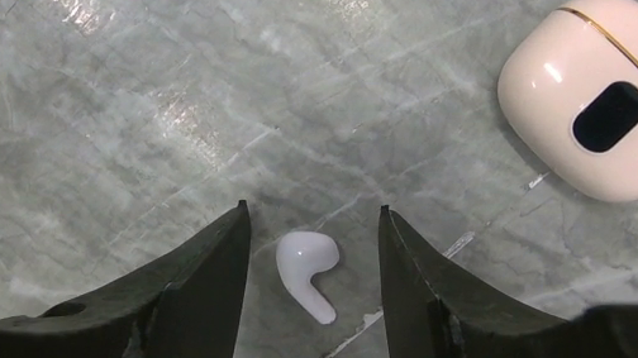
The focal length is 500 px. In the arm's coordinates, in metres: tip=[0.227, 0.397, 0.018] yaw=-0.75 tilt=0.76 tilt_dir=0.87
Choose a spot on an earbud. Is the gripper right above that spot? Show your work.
Earbud: at (304, 252)
Going straight down, the gripper lands at: (313, 217)
Error right in the image ~ -0.003 m
Error up in the image ~ -0.010 m
Image right, in the arm's axes = (cos(yaw), sin(yaw)) = (cos(-0.75), sin(-0.75)) = (0.732, -0.682)
Image up, in the arm's axes = (-sin(yaw), cos(yaw)) = (0.682, 0.732)
Move = error right * image right + error up * image up = -0.003 * (0.732, -0.682) + (-0.010) * (0.682, 0.732) = (-0.009, -0.005) m
Goal = tip + move = (0.227, 0.397) + (-0.009, -0.005) = (0.218, 0.392) m
Distance to move = sqrt((-0.009)**2 + (-0.005)**2) = 0.010 m
Lined up (within 0.02 m)? 0.010 < 0.02, so yes
